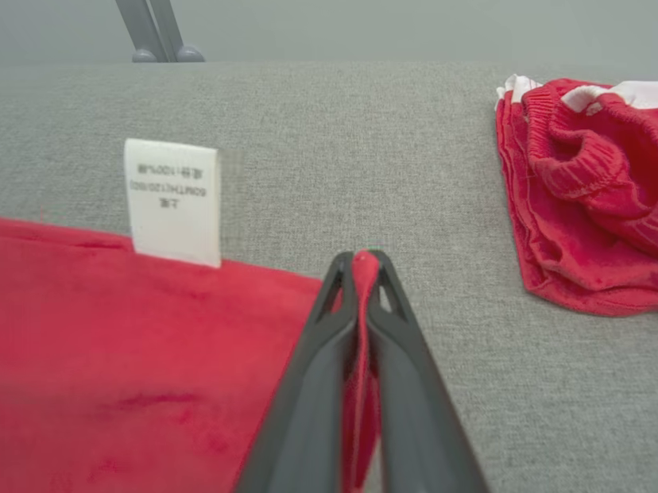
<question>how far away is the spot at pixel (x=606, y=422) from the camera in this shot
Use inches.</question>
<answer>Depth: 5.3 inches.</answer>
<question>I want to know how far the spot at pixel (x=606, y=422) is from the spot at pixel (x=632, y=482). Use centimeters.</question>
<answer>Roughly 1.9 centimeters in a straight line.</answer>
